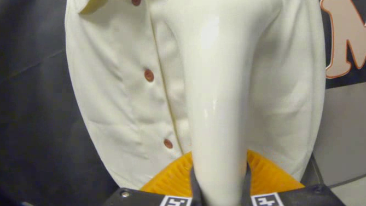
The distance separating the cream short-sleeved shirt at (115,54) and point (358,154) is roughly 37.9cm.
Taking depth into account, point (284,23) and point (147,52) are 14.9cm apart.
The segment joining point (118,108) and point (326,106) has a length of 40.4cm.
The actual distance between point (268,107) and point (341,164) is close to 16.4cm.
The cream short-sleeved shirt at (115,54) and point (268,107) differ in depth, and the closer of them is point (268,107).
